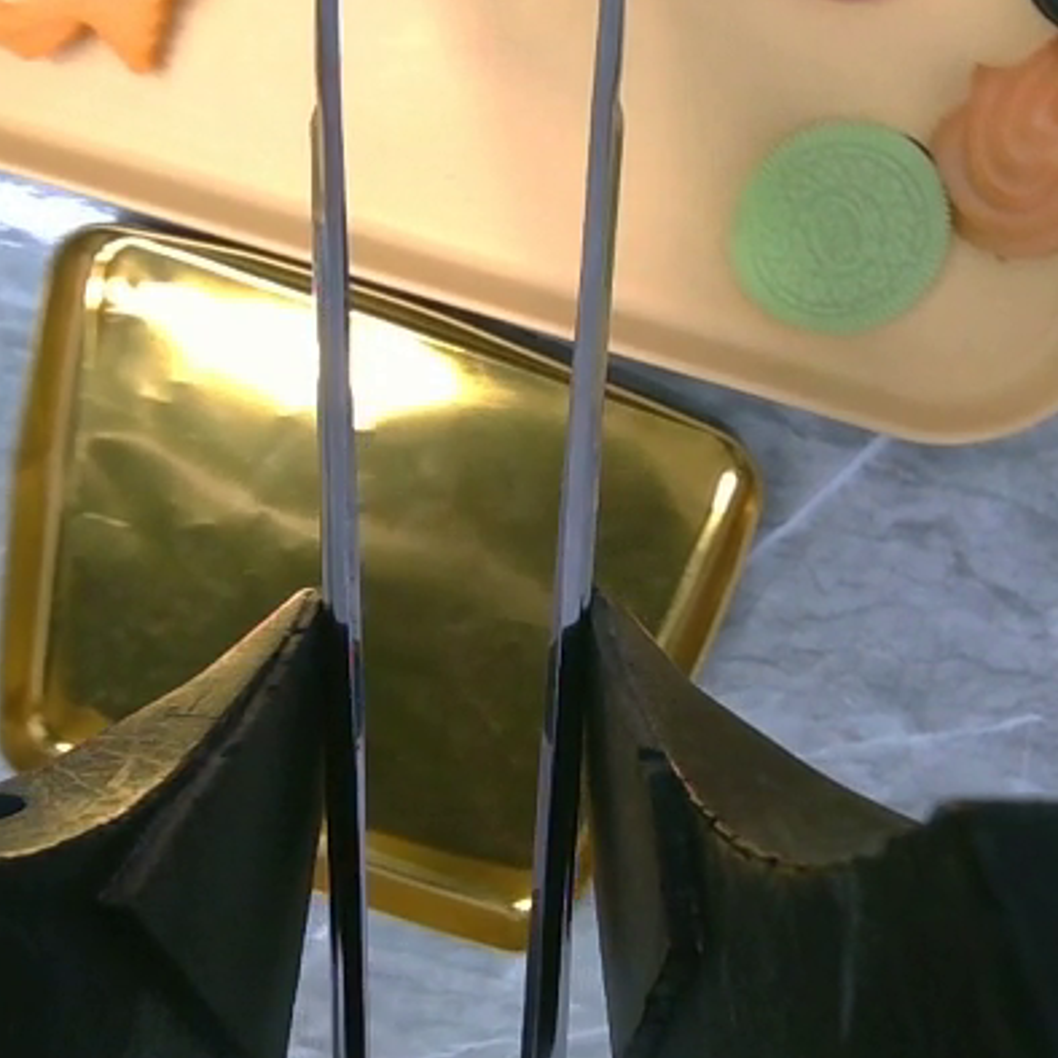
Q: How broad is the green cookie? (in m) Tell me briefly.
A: 0.042 metres
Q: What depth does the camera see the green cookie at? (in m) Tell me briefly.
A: Looks like 0.219 metres.
